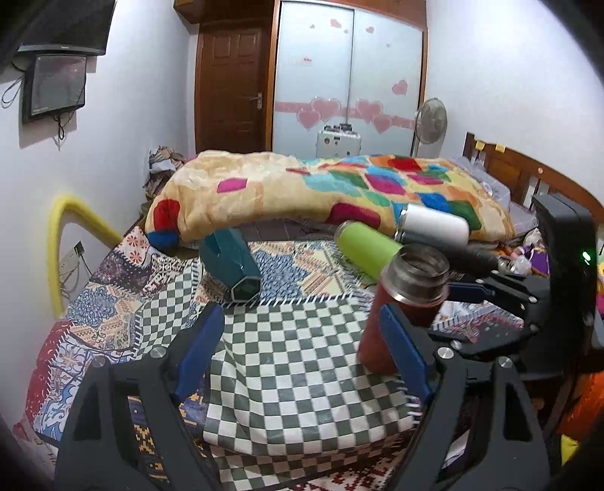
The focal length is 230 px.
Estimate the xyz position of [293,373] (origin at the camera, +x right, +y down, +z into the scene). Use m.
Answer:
(-0.009, 0.130, 0.206)

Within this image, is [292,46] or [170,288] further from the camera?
[292,46]

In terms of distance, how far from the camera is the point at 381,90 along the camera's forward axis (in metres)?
1.822

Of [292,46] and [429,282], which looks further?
[292,46]

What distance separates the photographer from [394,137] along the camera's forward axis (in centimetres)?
208.7

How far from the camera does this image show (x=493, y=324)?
246 millimetres

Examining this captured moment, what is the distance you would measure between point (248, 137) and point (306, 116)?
35.02 inches

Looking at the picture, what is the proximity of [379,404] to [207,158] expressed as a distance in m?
0.902

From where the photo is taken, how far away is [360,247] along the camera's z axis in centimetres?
33.6

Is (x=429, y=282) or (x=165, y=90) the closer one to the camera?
(x=429, y=282)

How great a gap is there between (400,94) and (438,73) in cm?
49.5

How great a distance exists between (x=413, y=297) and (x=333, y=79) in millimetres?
2251

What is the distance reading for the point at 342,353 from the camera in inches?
8.98

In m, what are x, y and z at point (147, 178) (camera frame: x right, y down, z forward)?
(-1.253, -0.519, 1.516)

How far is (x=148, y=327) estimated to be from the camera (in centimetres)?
28.3

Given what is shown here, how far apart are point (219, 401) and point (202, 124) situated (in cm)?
291.2

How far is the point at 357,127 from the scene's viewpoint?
2.021 m

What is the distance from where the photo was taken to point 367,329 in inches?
7.76

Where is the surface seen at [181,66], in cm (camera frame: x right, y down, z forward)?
(-132.9, -194.3, 172.6)

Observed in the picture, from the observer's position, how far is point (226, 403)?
0.531ft

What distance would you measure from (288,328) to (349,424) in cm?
13.4

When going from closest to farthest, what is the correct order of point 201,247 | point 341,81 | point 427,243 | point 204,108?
1. point 201,247
2. point 427,243
3. point 341,81
4. point 204,108

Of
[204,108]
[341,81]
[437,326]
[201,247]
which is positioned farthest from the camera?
[204,108]
